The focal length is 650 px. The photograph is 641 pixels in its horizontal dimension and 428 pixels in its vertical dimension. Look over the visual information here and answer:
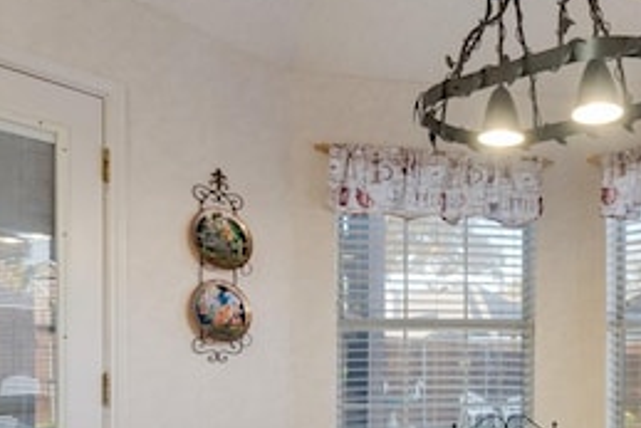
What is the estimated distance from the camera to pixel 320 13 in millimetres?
2952

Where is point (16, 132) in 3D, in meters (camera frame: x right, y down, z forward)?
(-0.90, -0.22, 2.47)

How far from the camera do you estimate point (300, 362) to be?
2.97 metres

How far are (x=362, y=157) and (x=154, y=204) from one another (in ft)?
2.85

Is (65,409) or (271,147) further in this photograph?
(271,147)

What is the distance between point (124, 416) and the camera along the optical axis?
2.50m

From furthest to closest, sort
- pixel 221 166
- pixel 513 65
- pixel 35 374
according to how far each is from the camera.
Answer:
pixel 221 166, pixel 35 374, pixel 513 65

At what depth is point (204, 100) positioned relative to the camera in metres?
2.91

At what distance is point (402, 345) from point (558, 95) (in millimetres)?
1412

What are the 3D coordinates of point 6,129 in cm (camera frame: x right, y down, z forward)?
(-92, -22, 245)

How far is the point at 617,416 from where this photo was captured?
2743 mm

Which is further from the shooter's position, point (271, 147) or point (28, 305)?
point (271, 147)

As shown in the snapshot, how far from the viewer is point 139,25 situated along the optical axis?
110 inches

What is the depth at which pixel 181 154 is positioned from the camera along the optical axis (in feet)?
9.23

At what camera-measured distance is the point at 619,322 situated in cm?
281

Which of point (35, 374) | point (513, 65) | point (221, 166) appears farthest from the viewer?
point (221, 166)

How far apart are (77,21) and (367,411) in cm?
184

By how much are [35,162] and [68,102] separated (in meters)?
0.23

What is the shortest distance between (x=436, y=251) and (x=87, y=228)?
1414 millimetres

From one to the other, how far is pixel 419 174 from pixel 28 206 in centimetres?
146

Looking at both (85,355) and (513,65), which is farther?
(85,355)

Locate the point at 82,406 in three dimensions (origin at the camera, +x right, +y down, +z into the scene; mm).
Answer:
(-771, 676, 2429)

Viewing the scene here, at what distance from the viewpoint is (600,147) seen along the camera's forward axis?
9.76 ft
